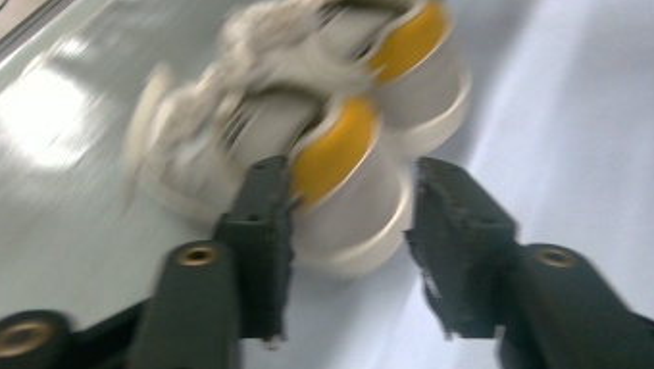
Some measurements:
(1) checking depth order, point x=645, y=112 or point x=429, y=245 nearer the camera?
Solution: point x=429, y=245
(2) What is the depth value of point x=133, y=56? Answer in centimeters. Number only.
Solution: 29.9
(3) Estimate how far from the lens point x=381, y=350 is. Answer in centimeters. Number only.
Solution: 17.8
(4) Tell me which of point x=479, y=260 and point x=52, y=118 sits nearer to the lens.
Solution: point x=479, y=260
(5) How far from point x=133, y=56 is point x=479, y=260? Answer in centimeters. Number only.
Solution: 29.6
